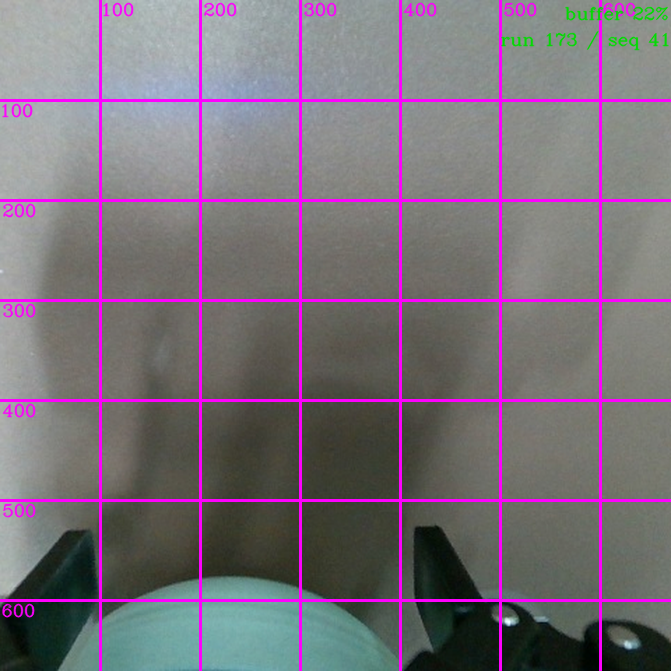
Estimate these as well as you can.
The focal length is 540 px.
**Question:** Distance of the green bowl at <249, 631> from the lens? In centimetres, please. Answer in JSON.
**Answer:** {"estimate_cm": 13.7}

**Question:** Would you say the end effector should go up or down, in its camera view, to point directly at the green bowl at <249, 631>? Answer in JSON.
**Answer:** {"estimate": "down"}

